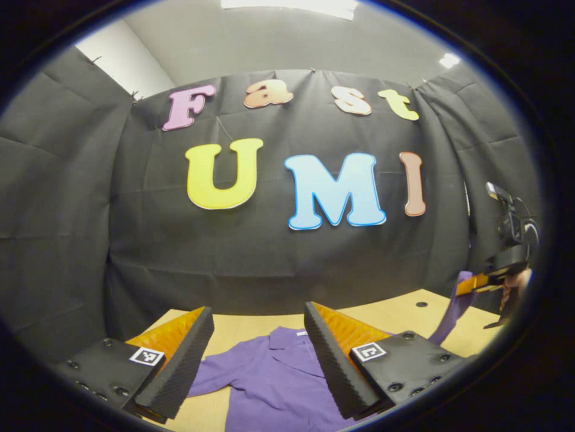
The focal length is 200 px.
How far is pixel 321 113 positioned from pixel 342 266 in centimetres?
76.5

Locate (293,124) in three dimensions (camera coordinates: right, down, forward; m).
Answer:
(0.044, -0.472, 0.786)

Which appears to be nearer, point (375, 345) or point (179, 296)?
point (375, 345)

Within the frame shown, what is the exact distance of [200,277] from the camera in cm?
65.8

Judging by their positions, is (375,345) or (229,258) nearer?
(375,345)

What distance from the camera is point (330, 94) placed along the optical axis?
2.653 feet

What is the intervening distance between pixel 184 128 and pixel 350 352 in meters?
1.08

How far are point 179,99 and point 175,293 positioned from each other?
4.141ft

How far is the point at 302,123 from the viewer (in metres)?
0.78

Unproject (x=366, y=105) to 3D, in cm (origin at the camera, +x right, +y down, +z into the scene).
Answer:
(44.2, -63.9, 78.4)

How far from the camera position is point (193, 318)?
106 millimetres

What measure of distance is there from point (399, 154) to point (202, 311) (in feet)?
3.08

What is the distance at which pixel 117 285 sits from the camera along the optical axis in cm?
63.5

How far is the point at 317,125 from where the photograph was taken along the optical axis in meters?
0.78

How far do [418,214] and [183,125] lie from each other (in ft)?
4.14

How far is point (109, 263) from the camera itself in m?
0.64

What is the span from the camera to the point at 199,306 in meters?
0.66

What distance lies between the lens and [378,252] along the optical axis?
682 mm

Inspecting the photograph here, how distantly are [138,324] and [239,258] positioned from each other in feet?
2.59

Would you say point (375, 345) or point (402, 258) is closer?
point (375, 345)

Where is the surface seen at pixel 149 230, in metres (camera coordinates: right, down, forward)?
(-0.587, 0.068, 0.664)
